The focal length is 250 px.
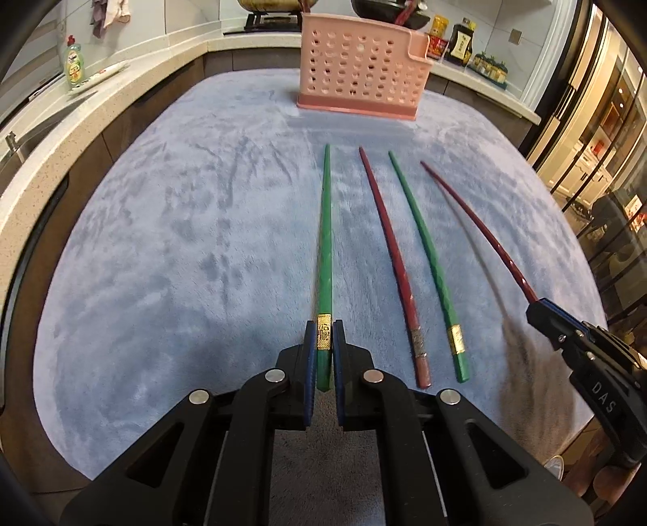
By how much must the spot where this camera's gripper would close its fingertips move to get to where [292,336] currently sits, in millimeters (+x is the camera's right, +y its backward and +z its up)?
(-19, -12, -9)

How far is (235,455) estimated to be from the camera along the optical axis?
0.04m

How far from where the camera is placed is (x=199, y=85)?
1.177 ft

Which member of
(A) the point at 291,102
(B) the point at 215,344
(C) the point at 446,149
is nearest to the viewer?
(B) the point at 215,344

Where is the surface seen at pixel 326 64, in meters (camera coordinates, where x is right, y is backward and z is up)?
(0.003, -0.248, 0.258)

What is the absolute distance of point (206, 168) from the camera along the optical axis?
0.703ft

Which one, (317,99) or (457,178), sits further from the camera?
(317,99)

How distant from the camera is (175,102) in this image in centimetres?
31.6

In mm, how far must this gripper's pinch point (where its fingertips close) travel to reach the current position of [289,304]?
33

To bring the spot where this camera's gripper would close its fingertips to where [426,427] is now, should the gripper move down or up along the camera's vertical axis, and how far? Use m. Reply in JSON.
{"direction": "down", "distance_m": 0.017}

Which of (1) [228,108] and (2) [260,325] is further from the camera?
(1) [228,108]

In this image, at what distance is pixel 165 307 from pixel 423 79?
1.328 feet

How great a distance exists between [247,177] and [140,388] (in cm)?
19.2

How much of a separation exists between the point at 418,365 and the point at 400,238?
99 millimetres

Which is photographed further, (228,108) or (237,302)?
(228,108)

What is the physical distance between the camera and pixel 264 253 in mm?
171

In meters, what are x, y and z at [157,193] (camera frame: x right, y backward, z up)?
(-0.158, -0.192, 0.066)

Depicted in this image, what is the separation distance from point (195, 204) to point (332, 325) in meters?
0.15

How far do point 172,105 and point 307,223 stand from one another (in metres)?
0.36

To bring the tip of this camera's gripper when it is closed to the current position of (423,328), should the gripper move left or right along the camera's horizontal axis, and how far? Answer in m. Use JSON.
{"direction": "right", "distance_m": 0.066}

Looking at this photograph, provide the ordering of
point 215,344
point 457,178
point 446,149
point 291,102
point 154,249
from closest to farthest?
point 215,344 < point 154,249 < point 457,178 < point 446,149 < point 291,102

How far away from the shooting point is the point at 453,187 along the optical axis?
0.24m

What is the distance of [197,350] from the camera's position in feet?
0.43

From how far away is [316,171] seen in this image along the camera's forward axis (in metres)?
0.23

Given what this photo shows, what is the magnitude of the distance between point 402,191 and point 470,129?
11.89 inches

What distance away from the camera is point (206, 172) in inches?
8.32

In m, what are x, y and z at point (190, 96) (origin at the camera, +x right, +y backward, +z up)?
(-0.239, -0.324, 0.297)
